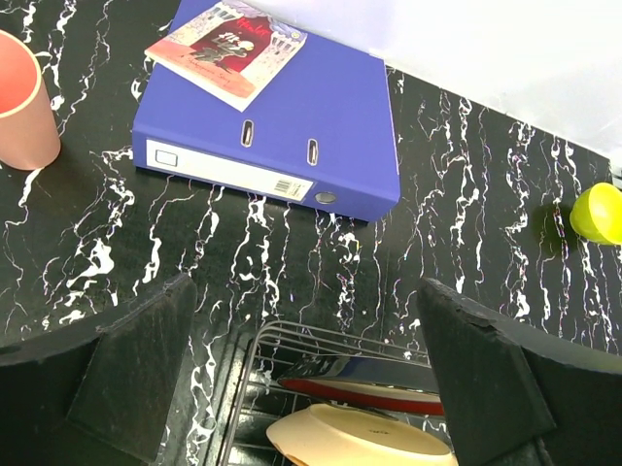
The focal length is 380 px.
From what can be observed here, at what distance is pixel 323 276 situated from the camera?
0.494 metres

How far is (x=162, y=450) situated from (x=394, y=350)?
29.6 centimetres

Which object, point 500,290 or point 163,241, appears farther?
point 500,290

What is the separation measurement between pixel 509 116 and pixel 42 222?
75.8cm

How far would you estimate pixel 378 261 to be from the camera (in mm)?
529

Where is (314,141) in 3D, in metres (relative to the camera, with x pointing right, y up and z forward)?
(0.002, 0.116, 0.462)

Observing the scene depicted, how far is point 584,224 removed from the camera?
2.139ft

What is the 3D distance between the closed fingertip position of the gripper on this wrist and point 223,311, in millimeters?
315

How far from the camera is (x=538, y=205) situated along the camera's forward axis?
67.2cm

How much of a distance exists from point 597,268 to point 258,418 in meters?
0.654

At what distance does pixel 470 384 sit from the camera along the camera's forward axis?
10.2 cm

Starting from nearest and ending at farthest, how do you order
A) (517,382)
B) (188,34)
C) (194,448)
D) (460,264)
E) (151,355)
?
1. (517,382)
2. (151,355)
3. (194,448)
4. (188,34)
5. (460,264)

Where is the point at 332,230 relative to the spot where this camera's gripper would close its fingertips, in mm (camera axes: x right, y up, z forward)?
(30, 27, 367)

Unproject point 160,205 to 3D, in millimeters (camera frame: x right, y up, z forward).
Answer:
(-179, 37, 446)

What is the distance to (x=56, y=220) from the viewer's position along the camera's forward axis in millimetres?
404

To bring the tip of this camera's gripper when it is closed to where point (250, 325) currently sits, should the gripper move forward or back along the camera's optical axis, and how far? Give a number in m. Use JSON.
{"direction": "forward", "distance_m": 0.297}

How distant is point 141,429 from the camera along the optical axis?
0.101 m

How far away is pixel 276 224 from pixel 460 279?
29.2cm

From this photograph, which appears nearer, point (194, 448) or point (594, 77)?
point (194, 448)

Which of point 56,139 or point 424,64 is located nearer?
point 56,139

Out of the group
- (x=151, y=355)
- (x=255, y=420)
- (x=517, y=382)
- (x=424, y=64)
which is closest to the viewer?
(x=517, y=382)

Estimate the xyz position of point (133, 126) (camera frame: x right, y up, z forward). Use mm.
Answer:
(-183, 112, 384)

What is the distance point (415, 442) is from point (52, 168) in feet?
1.528

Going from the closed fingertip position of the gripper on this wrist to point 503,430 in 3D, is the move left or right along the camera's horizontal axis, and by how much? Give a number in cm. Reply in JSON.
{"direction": "right", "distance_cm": 4.5}

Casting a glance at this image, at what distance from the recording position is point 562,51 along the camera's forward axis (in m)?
0.562

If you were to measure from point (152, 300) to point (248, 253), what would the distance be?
35.8 cm

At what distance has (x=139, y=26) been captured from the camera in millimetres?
492
